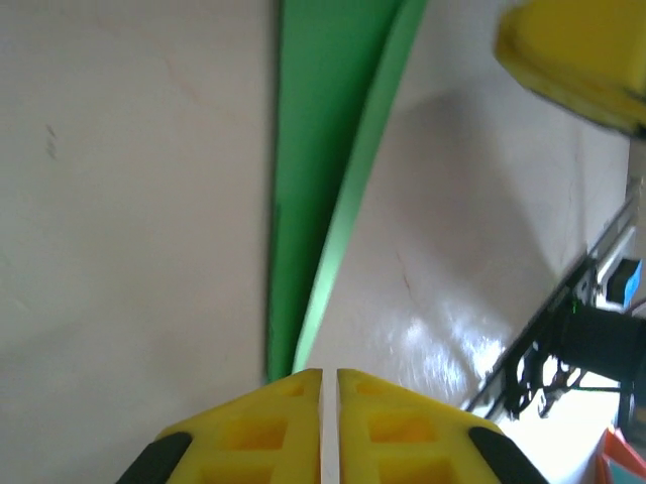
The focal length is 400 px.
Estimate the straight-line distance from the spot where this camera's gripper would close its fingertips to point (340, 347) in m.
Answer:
0.091

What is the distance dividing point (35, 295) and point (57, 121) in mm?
45

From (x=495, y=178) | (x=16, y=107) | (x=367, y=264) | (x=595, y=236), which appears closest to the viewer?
(x=16, y=107)

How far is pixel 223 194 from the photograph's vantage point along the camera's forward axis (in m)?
0.132

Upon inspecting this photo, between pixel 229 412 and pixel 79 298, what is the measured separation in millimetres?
65

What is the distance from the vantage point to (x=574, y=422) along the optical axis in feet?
1.651

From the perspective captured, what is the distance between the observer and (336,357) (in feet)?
0.598

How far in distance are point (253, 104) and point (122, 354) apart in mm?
90

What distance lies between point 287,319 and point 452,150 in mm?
134

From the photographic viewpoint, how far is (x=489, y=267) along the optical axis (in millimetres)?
272

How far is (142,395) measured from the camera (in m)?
0.124

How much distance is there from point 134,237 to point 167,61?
5.2 centimetres

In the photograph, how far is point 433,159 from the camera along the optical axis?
208 millimetres

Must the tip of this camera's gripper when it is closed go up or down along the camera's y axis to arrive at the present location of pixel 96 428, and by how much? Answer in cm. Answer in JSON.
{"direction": "down", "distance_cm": 2.1}

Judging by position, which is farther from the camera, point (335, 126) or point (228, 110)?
point (335, 126)

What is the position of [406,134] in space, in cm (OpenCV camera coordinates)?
(4.0, -5.1, 19.0)

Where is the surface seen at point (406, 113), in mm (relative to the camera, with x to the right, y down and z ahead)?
(39, -61, 187)

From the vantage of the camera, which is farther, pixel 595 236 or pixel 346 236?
pixel 595 236

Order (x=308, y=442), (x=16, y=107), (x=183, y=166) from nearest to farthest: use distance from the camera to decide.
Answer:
(x=308, y=442), (x=16, y=107), (x=183, y=166)

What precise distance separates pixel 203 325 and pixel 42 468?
5.7cm

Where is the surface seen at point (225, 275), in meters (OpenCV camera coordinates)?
(-0.034, 0.012, 0.137)

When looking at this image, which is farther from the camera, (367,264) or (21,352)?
(367,264)

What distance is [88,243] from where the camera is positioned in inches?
4.23

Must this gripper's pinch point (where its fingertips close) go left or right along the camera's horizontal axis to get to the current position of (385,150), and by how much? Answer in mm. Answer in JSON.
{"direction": "right", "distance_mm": 27}

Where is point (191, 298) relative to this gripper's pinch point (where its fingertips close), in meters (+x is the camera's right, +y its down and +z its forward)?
(-0.045, -0.016, 0.037)

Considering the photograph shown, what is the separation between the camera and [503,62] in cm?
13.5

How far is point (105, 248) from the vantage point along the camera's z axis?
4.35 inches
